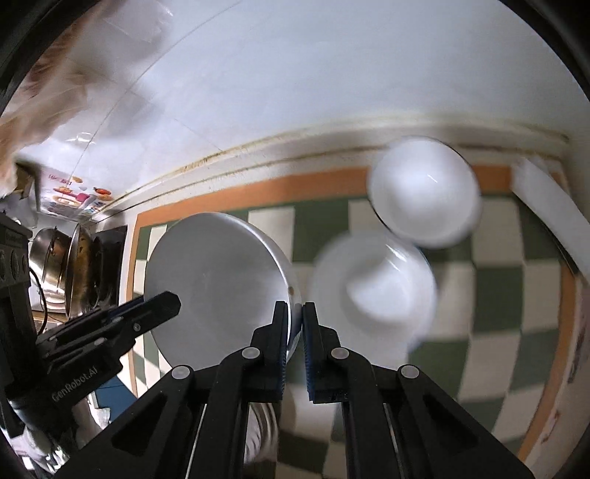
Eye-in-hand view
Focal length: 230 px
Camera-to-bowl at pixel (218, 284) range? A rough figure will do.

16 centimetres.

What's the camera depth reading for the spot at (299, 259)? A rough figure will do.

28 centimetres.

Is the spot at (163, 245) or the spot at (316, 127) the nearer one?

The spot at (163, 245).

depth from camera for the spot at (323, 348)
A rough figure will do.

8 centimetres.

Distance, the spot at (163, 245) to the spot at (335, 139)? A rough figure will do.

23 centimetres.

